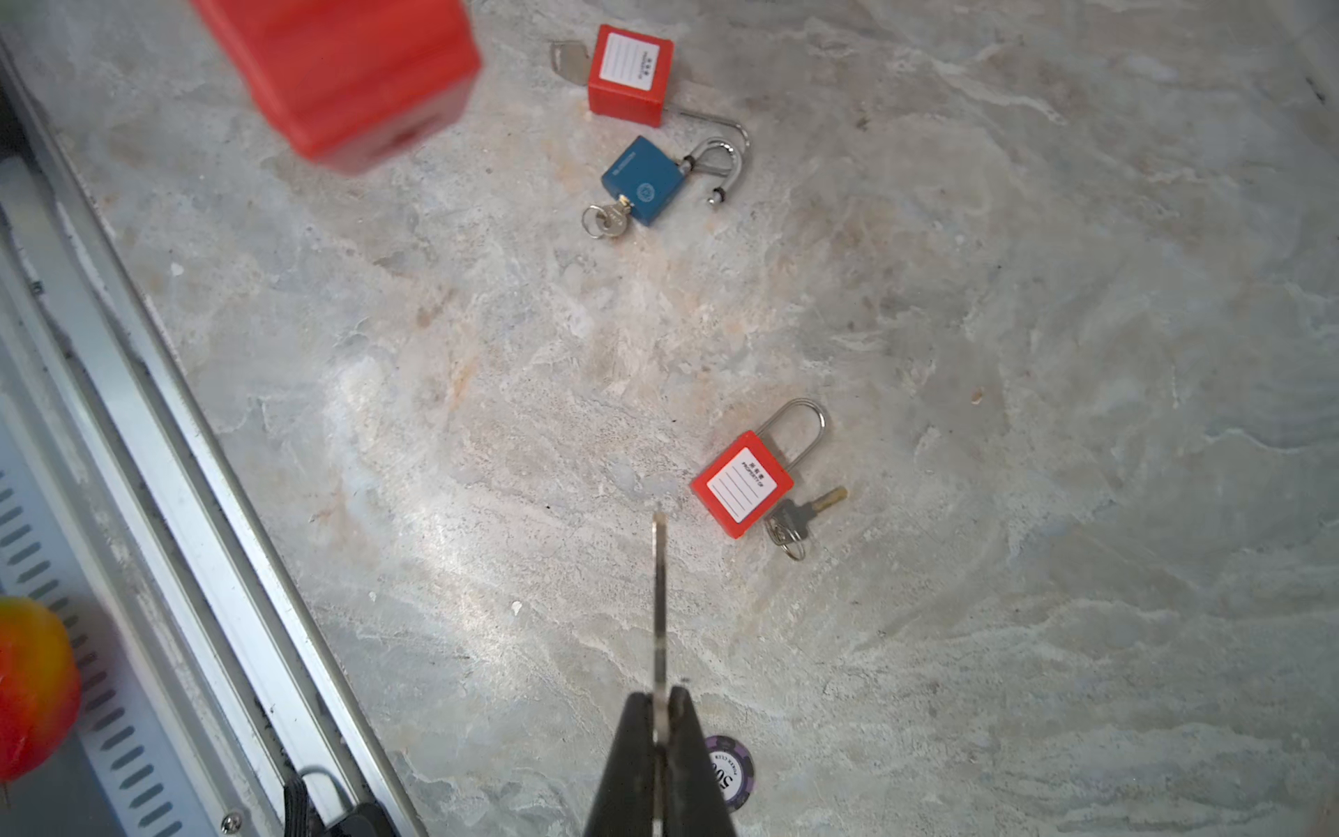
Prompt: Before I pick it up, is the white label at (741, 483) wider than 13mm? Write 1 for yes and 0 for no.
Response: 1

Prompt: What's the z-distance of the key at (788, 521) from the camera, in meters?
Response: Around 0.281m

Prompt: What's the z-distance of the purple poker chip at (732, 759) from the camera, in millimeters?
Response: Around 272mm

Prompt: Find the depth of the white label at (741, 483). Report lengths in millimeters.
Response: Around 264mm

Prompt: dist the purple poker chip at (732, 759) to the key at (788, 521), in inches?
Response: Around 5.2in

